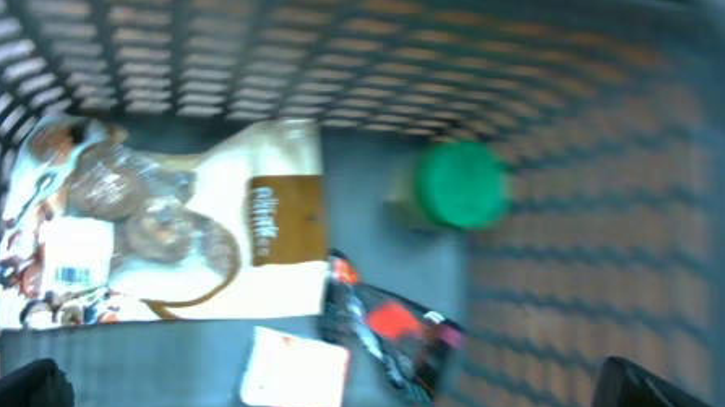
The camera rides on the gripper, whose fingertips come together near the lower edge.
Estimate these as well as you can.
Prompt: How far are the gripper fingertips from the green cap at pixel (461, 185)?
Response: The green cap at pixel (461, 185) lies roughly 11.9 inches from the fingertips.

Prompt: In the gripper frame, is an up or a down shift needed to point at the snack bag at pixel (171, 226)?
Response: For pointing at the snack bag at pixel (171, 226), the required vertical shift in gripper coordinates is down.

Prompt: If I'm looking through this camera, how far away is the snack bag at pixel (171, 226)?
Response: In camera coordinates, the snack bag at pixel (171, 226) has a depth of 15.1 inches.

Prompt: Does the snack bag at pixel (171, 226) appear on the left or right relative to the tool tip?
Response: The side of the gripper that the snack bag at pixel (171, 226) is on is the left.

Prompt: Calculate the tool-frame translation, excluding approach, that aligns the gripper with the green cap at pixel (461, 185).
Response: In the tool frame, pointing the fingers straight at the green cap at pixel (461, 185) calls for a shift of 3.7 inches to the right and 3.3 inches down.

